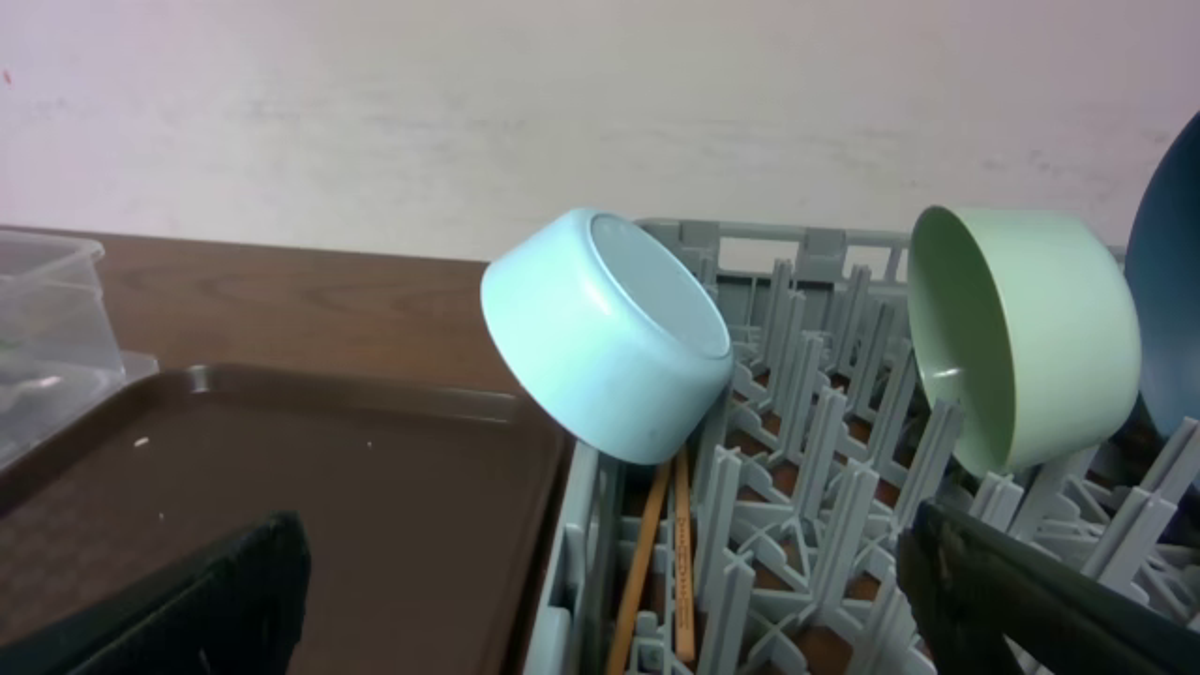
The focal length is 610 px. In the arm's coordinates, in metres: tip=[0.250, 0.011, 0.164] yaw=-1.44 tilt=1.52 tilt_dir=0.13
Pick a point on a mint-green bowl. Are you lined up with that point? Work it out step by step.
Mint-green bowl: pixel (1030, 357)
Where the gripper would land, going straight down: below the picture
Error right in the picture: about 0.147 m
Error up in the picture: about 0.112 m
Picture right, in the arm's axes = (cos(yaw), sin(yaw)) = (cos(-1.44), sin(-1.44)) = (0.130, -0.991)
Picture up, in the arm's axes = (-sin(yaw), cos(yaw)) = (0.991, 0.130)
Move = error right * picture right + error up * picture up = 0.147 * (0.130, -0.991) + 0.112 * (0.991, 0.130) = (0.130, -0.131) m
Target = tip + move = (0.250, 0.011) + (0.130, -0.131) = (0.380, -0.120) m
Distance to move = sqrt(0.130^2 + (-0.131)^2) = 0.185 m
Lined up (within 0.02 m)? 0.185 >= 0.02, so no
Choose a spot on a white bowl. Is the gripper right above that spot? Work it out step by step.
White bowl: pixel (610, 338)
Where the gripper would land, going straight down: below the picture
Error right in the picture: about 0.004 m
Error up in the picture: about 0.124 m
Picture right, in the arm's axes = (cos(yaw), sin(yaw)) = (cos(-1.44), sin(-1.44)) = (0.130, -0.991)
Picture up, in the arm's axes = (-sin(yaw), cos(yaw)) = (0.991, 0.130)
Move = error right * picture right + error up * picture up = 0.004 * (0.130, -0.991) + 0.124 * (0.991, 0.130) = (0.123, 0.012) m
Target = tip + move = (0.250, 0.011) + (0.123, 0.012) = (0.373, 0.023) m
Distance to move = sqrt(0.123^2 + 0.012^2) = 0.124 m
Lined up (within 0.02 m)? 0.124 >= 0.02, so no
